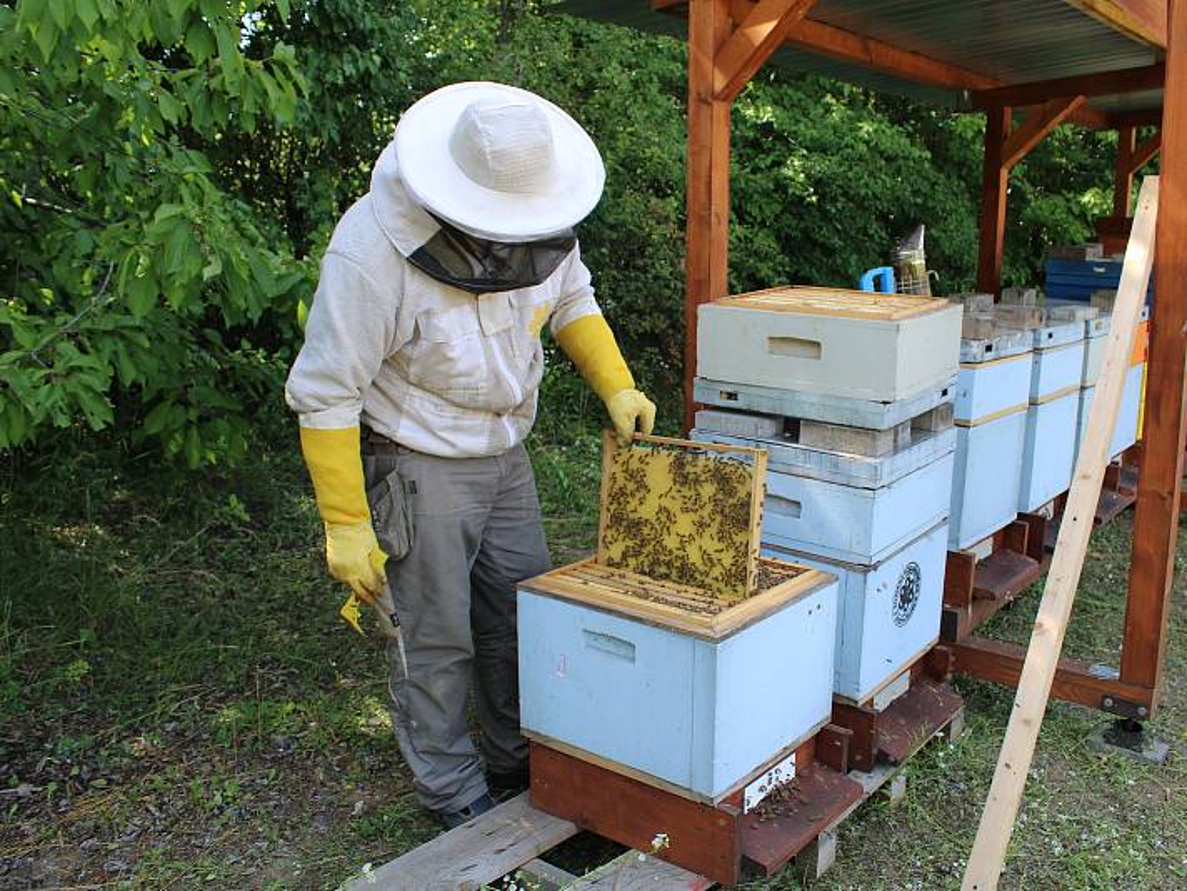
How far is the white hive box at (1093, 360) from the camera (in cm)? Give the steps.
Edges: (1096, 335), (1092, 386)
Real span ≈ 19.6 cm
Span in the image = √((1096 - 1092)² + (386 - 335)²) = 51 px
Focal length ≈ 1060 px
Distance from the camera = focal length · real span / span in the image = 1060 · 19.6 / 51 = 407.4 cm
